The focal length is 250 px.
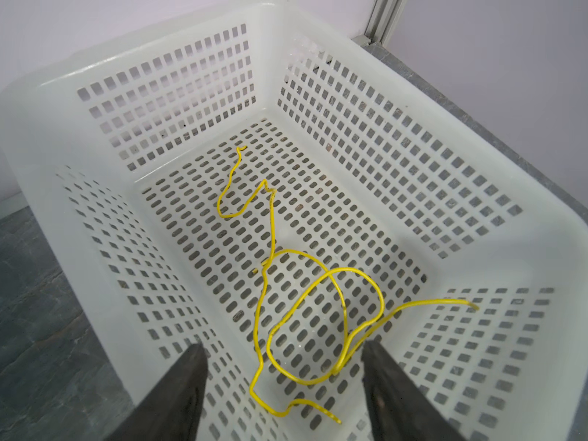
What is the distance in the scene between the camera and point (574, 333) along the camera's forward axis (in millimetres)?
144

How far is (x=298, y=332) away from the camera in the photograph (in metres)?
0.21

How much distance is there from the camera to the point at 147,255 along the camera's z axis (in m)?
0.18

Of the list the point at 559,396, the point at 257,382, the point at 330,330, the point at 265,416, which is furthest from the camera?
the point at 330,330

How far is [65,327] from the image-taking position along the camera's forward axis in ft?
0.63

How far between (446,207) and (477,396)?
0.450 ft

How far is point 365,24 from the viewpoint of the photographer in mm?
453

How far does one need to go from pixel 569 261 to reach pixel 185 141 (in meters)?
0.33

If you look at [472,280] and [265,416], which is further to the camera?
[472,280]

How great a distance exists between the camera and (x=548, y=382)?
5.18 inches

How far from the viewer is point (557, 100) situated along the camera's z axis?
349mm

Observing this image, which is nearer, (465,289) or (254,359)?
(254,359)

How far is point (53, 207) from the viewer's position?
0.418ft

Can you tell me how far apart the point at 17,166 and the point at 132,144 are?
9.7cm

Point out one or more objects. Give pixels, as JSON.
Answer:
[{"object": "yellow cable", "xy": [272, 229]}]

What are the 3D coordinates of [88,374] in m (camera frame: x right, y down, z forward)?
(-0.159, 0.111, 0.184)

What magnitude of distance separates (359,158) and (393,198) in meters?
0.05

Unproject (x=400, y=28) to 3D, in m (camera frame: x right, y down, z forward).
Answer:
(0.184, -0.313, 0.440)
